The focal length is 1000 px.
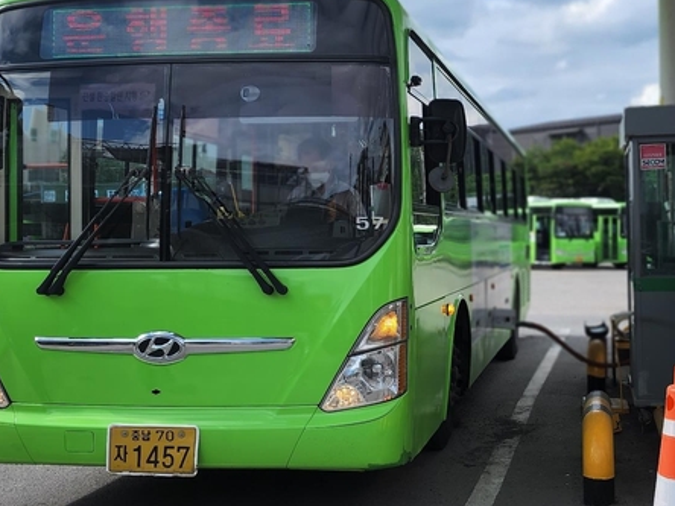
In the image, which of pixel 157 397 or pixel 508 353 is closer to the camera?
pixel 157 397

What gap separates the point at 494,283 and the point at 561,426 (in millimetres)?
2406

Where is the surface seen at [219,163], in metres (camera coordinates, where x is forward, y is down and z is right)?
(5.41, -0.48, -0.62)

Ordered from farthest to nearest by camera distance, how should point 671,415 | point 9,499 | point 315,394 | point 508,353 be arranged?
1. point 508,353
2. point 9,499
3. point 315,394
4. point 671,415

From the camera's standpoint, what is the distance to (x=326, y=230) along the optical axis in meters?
5.32

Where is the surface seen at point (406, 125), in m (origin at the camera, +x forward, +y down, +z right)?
(5.50, -0.70, 0.38)

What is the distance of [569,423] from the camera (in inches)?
330

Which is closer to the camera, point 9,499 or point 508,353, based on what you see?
point 9,499

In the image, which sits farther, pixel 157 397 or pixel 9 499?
pixel 9 499

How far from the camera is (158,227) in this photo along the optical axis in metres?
5.43

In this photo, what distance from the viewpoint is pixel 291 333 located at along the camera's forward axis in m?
5.21

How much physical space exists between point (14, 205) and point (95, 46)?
3.18 feet

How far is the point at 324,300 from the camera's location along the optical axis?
519 cm

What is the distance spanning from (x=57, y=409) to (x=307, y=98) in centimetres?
210

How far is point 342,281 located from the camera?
5.20 m

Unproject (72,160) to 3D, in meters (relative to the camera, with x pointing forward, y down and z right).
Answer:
(5.57, -0.50, -1.41)

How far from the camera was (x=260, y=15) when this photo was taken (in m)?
5.49

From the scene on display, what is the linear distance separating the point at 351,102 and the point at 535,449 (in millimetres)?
3327

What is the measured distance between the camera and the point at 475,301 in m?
8.66

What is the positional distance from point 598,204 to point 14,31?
33377 millimetres

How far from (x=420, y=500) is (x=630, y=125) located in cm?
344

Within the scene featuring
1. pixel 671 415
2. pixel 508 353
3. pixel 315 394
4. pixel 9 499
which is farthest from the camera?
pixel 508 353

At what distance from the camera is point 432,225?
6154mm
